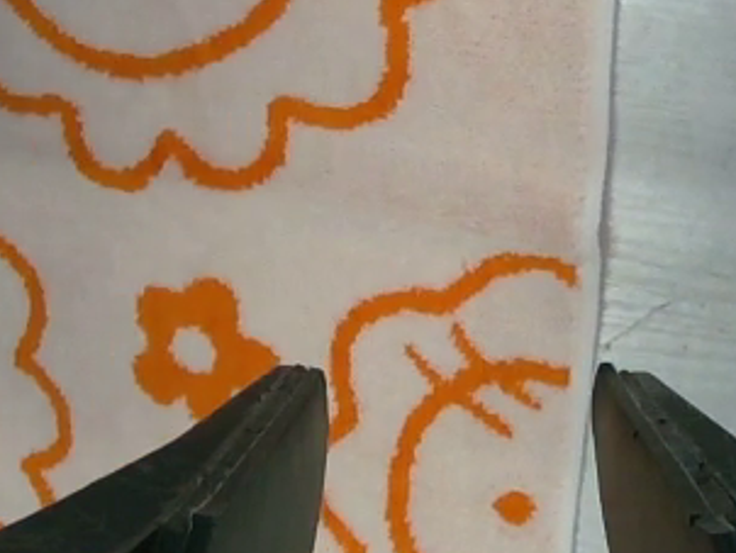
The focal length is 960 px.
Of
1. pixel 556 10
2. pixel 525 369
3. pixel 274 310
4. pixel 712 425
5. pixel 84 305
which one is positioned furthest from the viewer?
pixel 84 305

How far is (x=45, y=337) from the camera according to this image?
0.31 m

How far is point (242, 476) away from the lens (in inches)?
3.88

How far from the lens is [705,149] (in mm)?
217

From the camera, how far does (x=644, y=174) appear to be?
0.22m

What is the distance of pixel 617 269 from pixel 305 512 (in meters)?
0.12

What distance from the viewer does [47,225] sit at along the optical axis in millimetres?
298

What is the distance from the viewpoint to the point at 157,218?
282mm

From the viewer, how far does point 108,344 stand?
0.30 metres

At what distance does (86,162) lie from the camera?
285 mm

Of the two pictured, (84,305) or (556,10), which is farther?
(84,305)

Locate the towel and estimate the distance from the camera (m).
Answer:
[222,42], 0.256 m

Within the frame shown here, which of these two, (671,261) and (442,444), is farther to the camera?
(442,444)

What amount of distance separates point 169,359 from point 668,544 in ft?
0.72

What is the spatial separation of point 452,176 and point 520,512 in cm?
9.6

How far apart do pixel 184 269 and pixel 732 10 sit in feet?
0.54

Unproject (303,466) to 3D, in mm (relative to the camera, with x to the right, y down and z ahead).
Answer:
(-9, 26, 134)

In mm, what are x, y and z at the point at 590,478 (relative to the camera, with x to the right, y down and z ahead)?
(60, 54, 254)
